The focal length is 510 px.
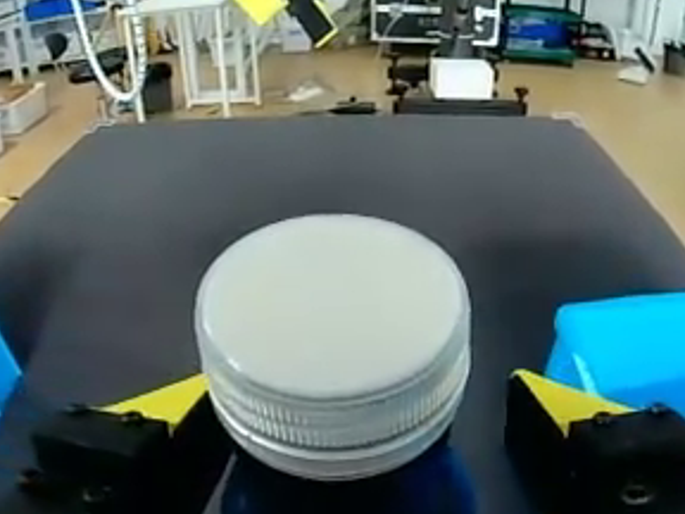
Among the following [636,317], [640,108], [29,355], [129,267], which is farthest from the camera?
[640,108]

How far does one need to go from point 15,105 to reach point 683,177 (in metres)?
3.672

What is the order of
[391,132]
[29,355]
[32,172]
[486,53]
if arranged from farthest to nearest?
[486,53] > [32,172] > [391,132] > [29,355]

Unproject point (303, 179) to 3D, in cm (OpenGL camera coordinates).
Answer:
(-4.0, 7.7, -50.2)

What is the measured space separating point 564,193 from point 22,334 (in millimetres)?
500

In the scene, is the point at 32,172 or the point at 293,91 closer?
the point at 32,172

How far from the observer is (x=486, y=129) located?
0.590 m

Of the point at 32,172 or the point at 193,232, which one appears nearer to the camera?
the point at 193,232

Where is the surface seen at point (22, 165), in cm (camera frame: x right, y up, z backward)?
(-168.2, 42.3, -221.4)

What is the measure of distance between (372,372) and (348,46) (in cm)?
400.2

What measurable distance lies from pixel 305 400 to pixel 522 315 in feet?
0.987

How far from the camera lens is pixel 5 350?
0.274 meters

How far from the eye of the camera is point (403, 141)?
56.6 centimetres

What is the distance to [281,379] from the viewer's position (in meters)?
0.066

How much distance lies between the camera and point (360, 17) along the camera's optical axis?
141.46 inches

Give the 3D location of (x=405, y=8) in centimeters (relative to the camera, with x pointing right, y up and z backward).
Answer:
(41.4, 171.3, -316.0)

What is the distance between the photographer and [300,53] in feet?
11.836

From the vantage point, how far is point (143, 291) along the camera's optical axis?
0.368 metres

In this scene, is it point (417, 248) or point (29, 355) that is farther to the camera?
point (29, 355)

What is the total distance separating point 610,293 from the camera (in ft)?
1.131

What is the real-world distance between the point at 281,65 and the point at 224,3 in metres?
1.567

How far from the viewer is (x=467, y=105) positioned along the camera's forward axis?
7.440ft

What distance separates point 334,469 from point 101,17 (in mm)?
4210
